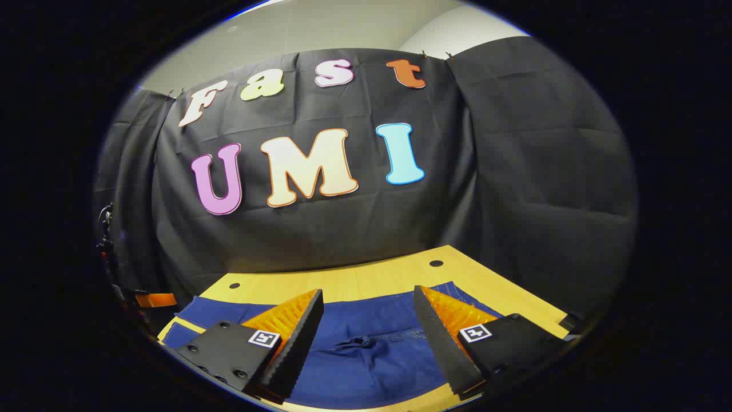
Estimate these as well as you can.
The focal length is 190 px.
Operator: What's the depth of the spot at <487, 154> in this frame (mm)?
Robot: It's roughly 764 millimeters from the lens.
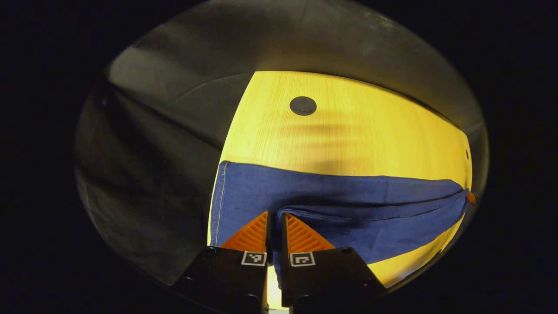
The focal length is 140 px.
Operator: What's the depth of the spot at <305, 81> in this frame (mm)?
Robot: It's roughly 266 millimeters from the lens.
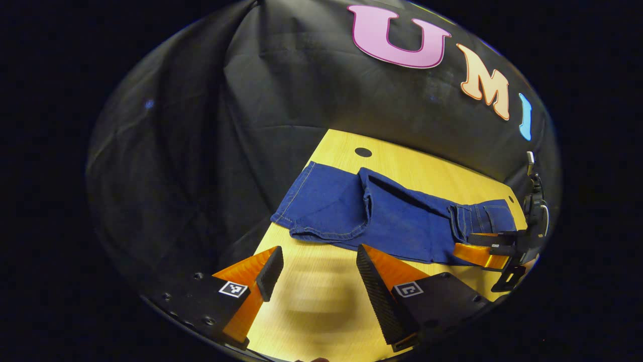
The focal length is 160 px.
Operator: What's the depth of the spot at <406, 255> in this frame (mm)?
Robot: It's roughly 225 millimeters from the lens.
